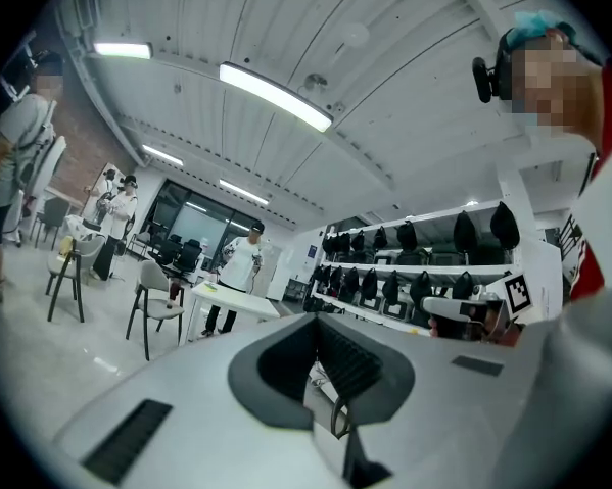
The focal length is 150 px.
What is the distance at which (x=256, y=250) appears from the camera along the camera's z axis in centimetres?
197.1

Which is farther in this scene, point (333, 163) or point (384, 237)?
point (333, 163)

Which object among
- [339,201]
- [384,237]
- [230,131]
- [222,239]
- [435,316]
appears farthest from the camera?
[222,239]

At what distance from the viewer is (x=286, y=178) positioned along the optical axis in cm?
291.6

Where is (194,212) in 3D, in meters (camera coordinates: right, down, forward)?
(-3.378, -0.933, 4.080)

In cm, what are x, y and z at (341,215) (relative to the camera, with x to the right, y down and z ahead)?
(79.8, -64.0, 335.0)

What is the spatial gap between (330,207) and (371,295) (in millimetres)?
2698

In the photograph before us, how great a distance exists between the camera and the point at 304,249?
17.687ft

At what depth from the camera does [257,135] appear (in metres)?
2.003

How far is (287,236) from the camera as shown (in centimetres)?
524.3

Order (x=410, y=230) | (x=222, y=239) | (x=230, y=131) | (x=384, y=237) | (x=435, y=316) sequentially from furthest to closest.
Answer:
1. (x=222, y=239)
2. (x=230, y=131)
3. (x=384, y=237)
4. (x=410, y=230)
5. (x=435, y=316)

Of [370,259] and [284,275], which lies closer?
[370,259]

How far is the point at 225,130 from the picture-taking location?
6.548ft

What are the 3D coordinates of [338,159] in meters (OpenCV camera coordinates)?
(0.478, -1.258, 2.072)

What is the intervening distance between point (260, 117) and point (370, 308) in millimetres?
2702

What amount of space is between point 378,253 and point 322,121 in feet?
4.854

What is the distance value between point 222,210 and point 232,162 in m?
2.034

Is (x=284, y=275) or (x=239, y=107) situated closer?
(x=239, y=107)

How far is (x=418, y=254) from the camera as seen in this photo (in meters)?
1.153

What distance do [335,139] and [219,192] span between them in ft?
13.453

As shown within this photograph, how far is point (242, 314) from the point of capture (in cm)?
306.2

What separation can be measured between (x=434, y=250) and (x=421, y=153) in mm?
1292

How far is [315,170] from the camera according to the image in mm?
2480
